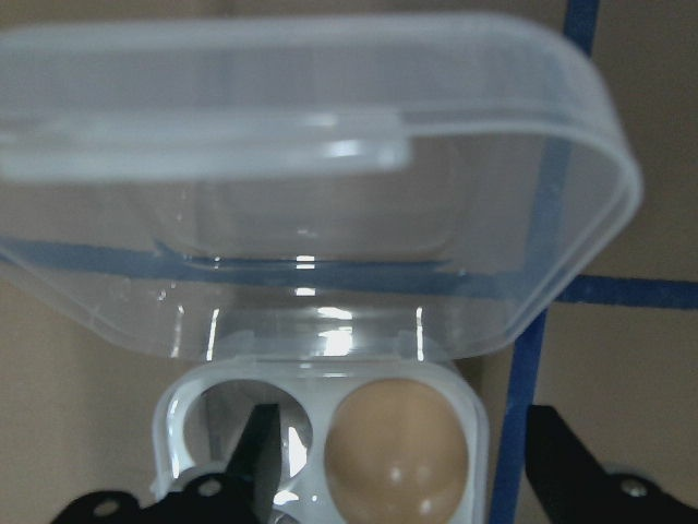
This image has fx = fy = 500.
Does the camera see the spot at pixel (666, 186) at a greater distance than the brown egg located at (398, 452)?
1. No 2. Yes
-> 2. Yes
